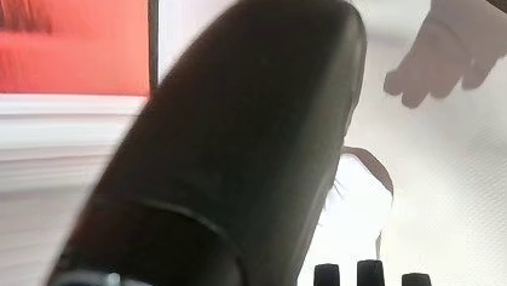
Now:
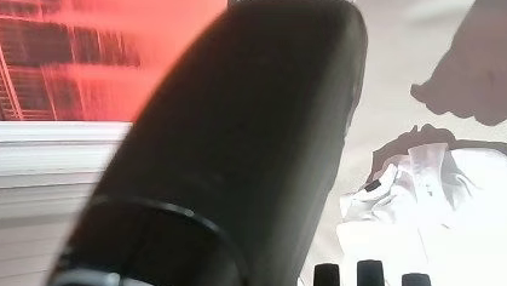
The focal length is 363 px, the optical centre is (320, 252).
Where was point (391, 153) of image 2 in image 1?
hidden
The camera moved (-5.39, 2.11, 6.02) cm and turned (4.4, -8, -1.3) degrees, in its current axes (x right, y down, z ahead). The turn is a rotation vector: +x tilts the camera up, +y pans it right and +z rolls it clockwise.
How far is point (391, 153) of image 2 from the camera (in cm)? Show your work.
Same point in image 1: hidden, so can't triangulate
Estimated depth ≈ 44.6 cm
